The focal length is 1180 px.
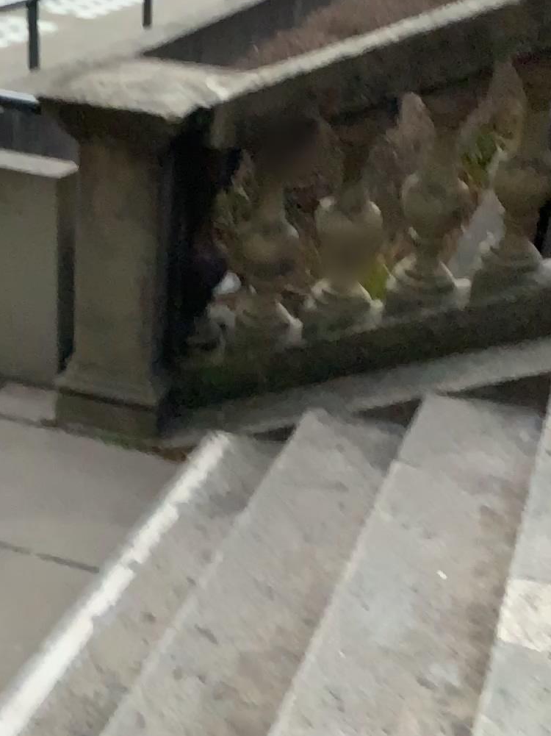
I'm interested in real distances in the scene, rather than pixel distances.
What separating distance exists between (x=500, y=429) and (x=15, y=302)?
5.80ft

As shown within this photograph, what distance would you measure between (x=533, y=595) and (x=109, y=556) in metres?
1.33

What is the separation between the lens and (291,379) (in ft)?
12.6

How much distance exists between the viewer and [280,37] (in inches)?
142

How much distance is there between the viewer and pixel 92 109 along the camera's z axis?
3544 millimetres

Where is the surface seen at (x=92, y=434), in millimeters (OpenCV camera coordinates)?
(-610, 223, 3927)

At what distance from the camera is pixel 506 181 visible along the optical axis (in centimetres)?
344

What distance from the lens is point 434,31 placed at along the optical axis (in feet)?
10.7

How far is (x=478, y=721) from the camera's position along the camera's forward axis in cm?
205

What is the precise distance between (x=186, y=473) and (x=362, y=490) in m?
0.63

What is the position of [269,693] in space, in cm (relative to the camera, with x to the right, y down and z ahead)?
(-1, 67, 244)

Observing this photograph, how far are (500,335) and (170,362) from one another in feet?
3.60

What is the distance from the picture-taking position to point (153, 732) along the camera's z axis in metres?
2.33

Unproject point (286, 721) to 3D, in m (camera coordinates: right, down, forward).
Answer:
(0.02, 0.65, 2.20)

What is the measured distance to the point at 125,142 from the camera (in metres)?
3.51

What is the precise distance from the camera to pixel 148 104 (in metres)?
3.53
